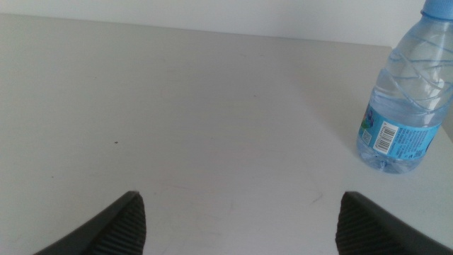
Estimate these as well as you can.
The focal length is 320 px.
Question: How far is the bottle at column 411, row 96 laterally from where the fingertips are? Tell me briefly.
Answer: 15.3 cm right, more or less.

Question: How far past the fingertips, in the pointing direction, is the bottle at column 411, row 96? Tell me briefly.
Answer: 17.1 cm forward.

